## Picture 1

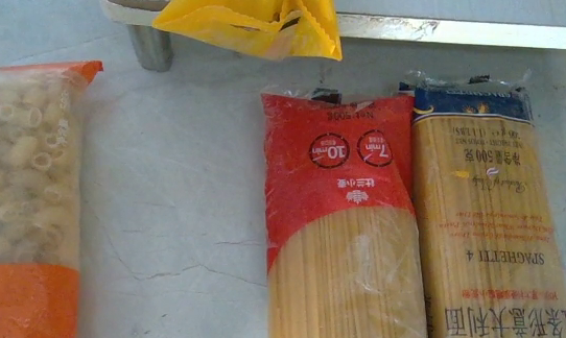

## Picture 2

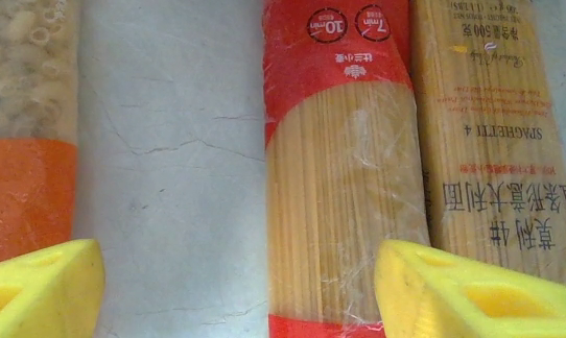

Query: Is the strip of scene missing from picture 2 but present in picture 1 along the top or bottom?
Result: top
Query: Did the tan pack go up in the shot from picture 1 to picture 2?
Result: yes
